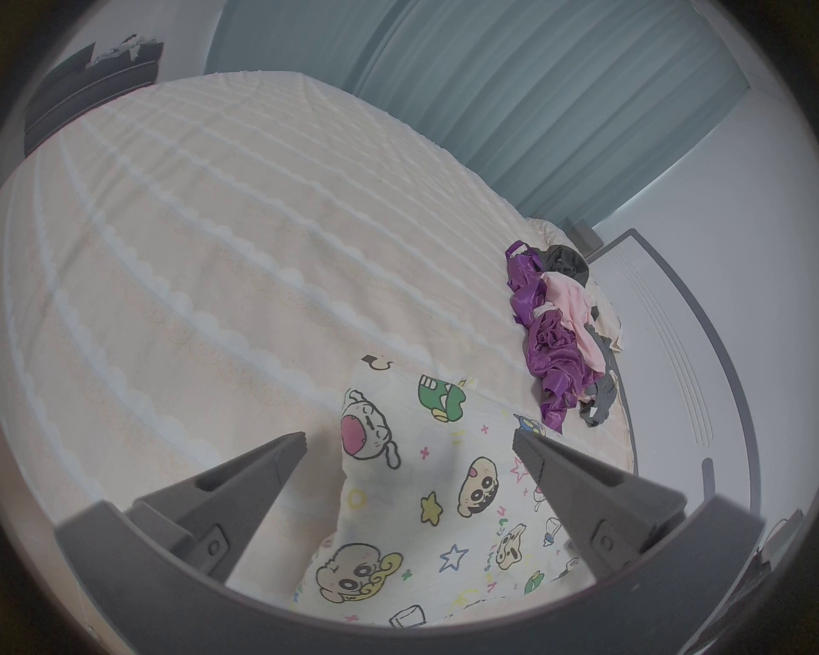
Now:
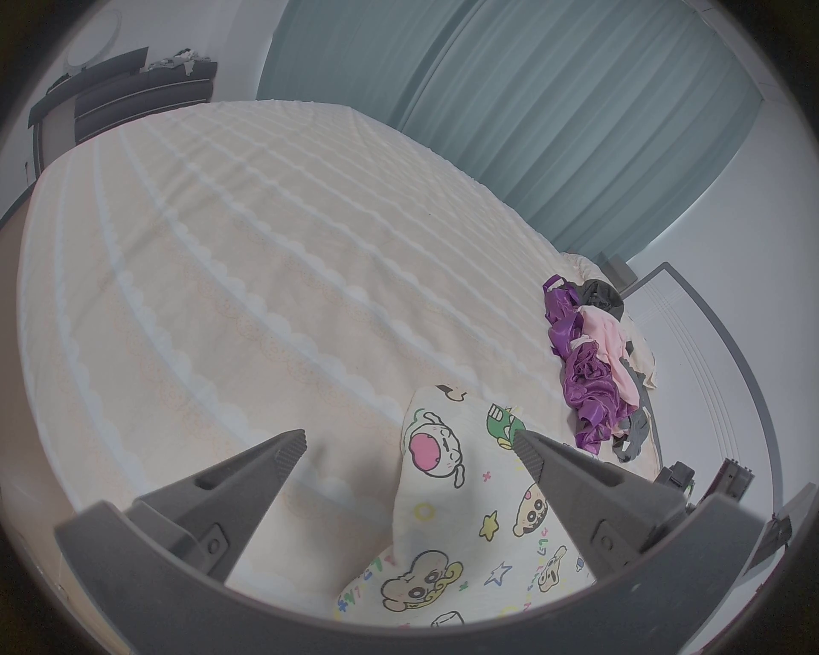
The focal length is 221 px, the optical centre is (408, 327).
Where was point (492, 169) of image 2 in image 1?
[454, 133]
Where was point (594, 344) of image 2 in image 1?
[557, 312]
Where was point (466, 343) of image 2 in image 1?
[418, 320]
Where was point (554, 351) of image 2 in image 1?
[517, 319]
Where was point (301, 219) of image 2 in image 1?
[231, 200]
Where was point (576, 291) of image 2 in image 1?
[540, 257]
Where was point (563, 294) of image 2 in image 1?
[526, 261]
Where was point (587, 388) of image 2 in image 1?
[551, 357]
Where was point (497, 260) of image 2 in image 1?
[455, 227]
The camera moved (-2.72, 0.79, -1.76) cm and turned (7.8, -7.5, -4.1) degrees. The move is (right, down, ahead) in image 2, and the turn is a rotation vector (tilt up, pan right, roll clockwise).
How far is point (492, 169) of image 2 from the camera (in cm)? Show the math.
Match in image 1: (454, 133)
Lens distortion: too large to triangulate
Estimated depth ≈ 110.5 cm
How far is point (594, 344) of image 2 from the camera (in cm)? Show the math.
Match in image 1: (557, 312)
Lens distortion: too large to triangulate
Estimated depth ≈ 31.6 cm
